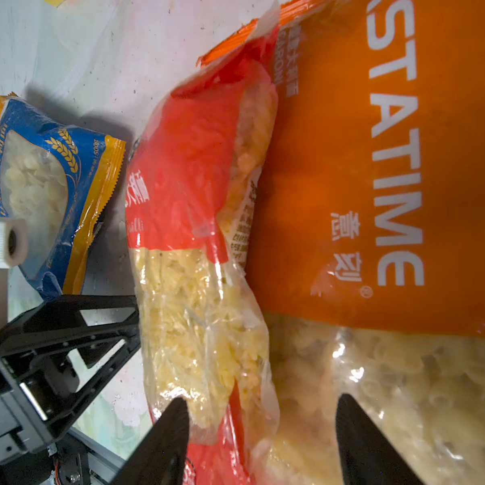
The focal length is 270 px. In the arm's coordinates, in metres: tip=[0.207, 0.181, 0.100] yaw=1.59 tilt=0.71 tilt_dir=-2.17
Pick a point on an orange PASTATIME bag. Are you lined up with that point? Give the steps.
Orange PASTATIME bag: pixel (435, 239)
Where the gripper would land if lowered vertically: (308, 359)
Gap right in the picture ≈ 0.049 m
Gap up in the picture ≈ 0.055 m
Picture right, in the arm's axes = (cos(yaw), sin(yaw)) = (cos(1.59), sin(1.59)) = (-0.019, 1.000)
Picture up, in the arm's axes = (-sin(yaw), cos(yaw)) = (-1.000, -0.019)
Move = gap right × picture right + gap up × picture up = 0.049 × (-0.019, 1.000) + 0.055 × (-1.000, -0.019) = (-0.056, 0.048) m
New position = tip + move = (0.207, 0.181) + (-0.056, 0.048) = (0.151, 0.229) m
Distance to move = √((-0.056)² + 0.048²) = 0.074 m
Lined up (within 0.02 m)? 0.074 ≥ 0.02, so no
